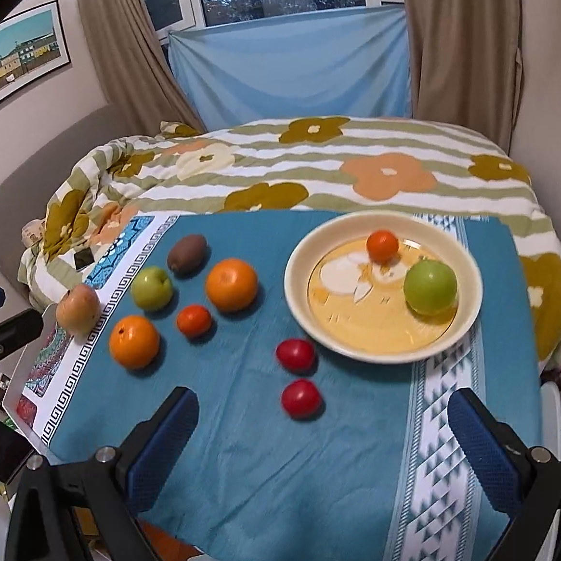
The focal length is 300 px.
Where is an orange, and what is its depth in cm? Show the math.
Location: (230, 282)
Edges: (213, 303), (250, 266)
Apparent size = √((250 - 213)² + (303 - 266)²) = 52 px
Actual size ≈ 5.5 cm
Depth = focal length × actual size / apparent size = 300 × 5.5 / 52 = 31.7 cm
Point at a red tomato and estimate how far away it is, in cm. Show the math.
Location: (300, 399)
Edges: (289, 385), (313, 414)
Apparent size = √((313 - 289)² + (414 - 385)²) = 38 px
Actual size ≈ 3.1 cm
Depth = focal length × actual size / apparent size = 300 × 3.1 / 38 = 24.5 cm
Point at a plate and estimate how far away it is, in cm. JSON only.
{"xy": [359, 317], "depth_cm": 29.0}
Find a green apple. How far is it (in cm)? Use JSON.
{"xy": [150, 287], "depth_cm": 30.1}
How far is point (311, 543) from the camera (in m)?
0.174
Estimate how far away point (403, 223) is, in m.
0.338
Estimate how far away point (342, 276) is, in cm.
32.4
